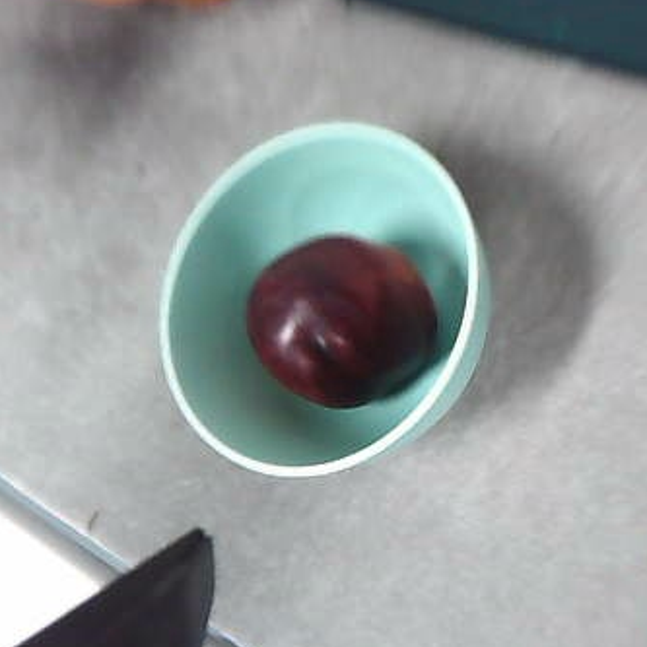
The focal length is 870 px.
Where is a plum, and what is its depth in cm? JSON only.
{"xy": [342, 323], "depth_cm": 28.1}
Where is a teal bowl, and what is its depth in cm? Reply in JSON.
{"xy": [321, 181], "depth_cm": 33.0}
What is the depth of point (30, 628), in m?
0.38
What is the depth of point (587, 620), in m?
0.28
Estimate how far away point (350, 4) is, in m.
0.38
